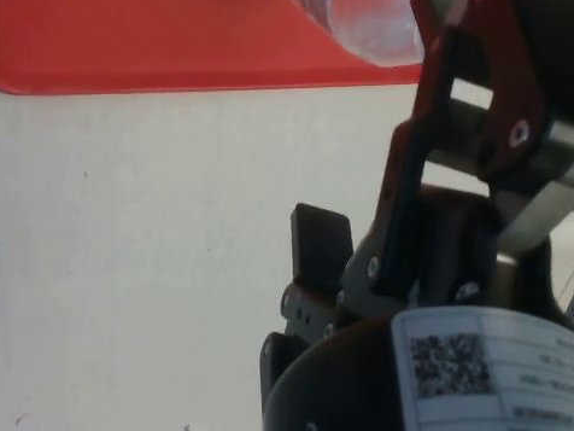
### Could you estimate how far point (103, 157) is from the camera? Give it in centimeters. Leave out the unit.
52.3

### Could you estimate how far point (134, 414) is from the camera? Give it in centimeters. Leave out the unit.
67.9

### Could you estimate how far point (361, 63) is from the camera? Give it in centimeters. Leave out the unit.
55.2

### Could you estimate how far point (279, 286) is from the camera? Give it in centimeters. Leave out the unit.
65.2

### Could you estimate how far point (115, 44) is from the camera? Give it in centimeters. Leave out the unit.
47.9

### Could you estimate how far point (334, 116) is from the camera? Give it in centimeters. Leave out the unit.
57.2

